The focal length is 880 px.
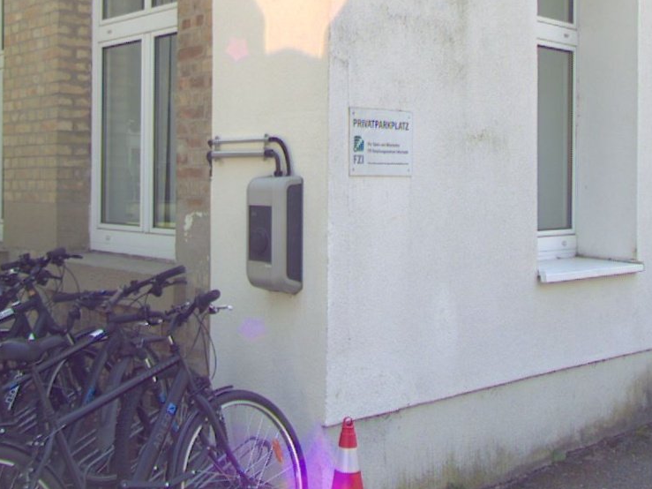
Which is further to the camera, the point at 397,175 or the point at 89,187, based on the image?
the point at 89,187

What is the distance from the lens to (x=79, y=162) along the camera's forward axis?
5635 mm

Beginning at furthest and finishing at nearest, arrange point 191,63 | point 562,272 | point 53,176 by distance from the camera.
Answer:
point 53,176, point 562,272, point 191,63

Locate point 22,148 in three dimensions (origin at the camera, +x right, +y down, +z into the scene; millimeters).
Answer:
(-2104, -632, 5860)

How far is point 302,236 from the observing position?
12.3 feet

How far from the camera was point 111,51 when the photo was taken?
5.73 meters

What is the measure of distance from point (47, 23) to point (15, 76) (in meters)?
0.54

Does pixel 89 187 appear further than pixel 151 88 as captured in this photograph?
Yes

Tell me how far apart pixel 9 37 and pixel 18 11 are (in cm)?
21

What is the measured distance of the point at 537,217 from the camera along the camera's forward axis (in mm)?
5509

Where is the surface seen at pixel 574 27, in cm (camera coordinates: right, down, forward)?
(160, -135, 577)

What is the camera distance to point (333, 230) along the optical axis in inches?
146

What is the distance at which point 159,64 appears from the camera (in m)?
5.14

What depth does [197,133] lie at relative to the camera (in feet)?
14.7

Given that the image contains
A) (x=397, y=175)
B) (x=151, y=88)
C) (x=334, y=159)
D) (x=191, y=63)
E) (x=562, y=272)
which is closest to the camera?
(x=334, y=159)

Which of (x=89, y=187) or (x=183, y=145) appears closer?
(x=183, y=145)

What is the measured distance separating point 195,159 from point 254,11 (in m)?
0.90

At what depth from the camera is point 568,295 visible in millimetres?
5035

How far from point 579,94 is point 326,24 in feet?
8.99

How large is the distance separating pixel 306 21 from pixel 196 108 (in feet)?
3.21

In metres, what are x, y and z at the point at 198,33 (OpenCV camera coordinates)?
(-0.66, -1.05, 4.43)

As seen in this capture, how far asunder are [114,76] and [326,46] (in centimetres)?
259

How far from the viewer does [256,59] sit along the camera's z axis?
3960 millimetres
